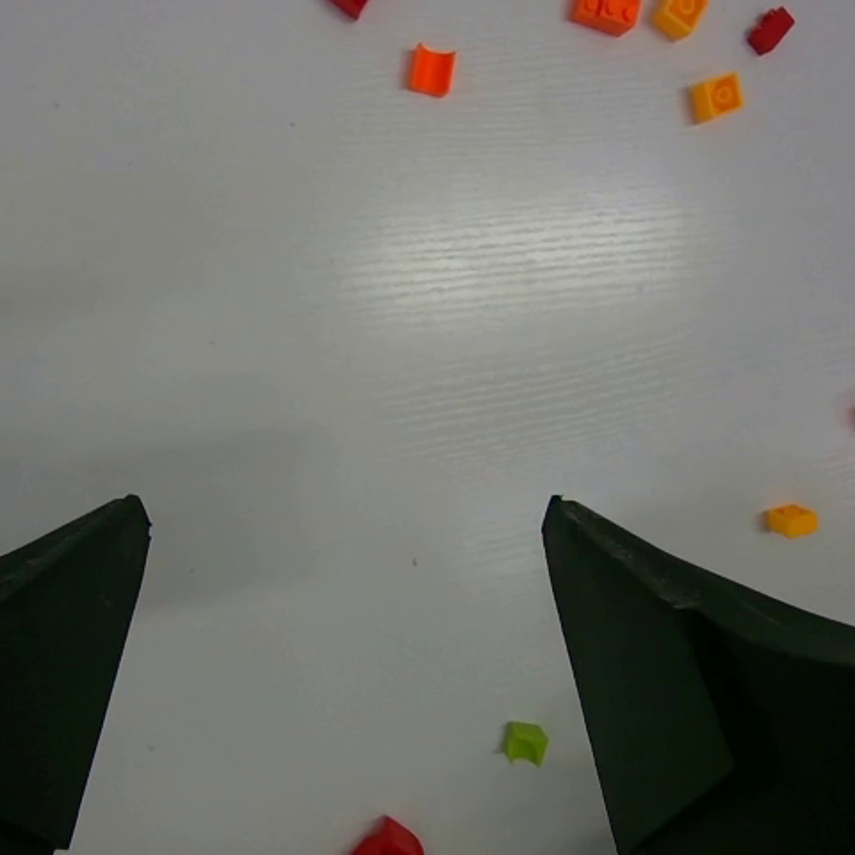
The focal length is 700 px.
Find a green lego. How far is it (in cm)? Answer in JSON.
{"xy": [528, 743], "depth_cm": 34.0}
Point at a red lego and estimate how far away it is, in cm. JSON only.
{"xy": [772, 27], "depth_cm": 30.0}
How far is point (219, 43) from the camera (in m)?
0.269
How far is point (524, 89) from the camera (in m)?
0.292
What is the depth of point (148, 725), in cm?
31.2
